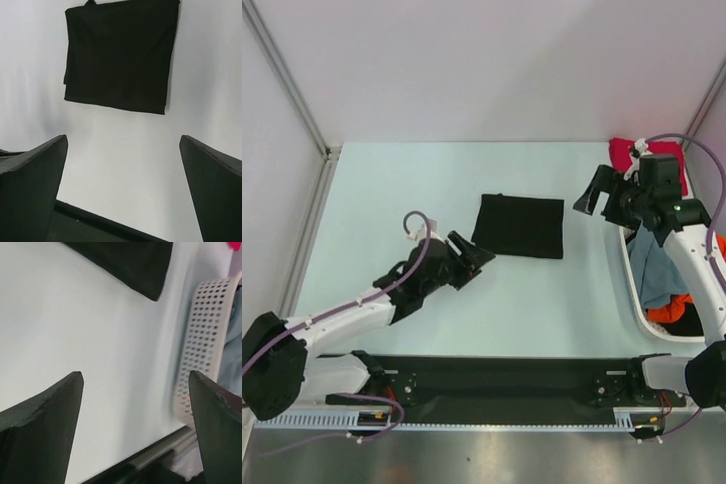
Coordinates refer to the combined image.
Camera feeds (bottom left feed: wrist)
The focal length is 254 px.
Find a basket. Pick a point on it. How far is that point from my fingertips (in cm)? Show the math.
Where the fingertips would meet: at (132, 376), depth ~ 14.9 cm
Basket: at (207, 339), depth ~ 47.9 cm
Ahead = object depth - fingertip depth = 47.9 - 14.9 = 33.0 cm
Right of the fingertips ~ 13.6 cm
Down from the fingertips ~ -3.2 cm
Distance = sqrt(ahead**2 + right**2 + down**2) = sqrt(33.0**2 + 13.6**2 + (-3.2)**2) = 35.8 cm
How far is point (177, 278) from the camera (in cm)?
45.0
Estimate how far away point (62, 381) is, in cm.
12.6
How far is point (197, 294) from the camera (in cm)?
50.2
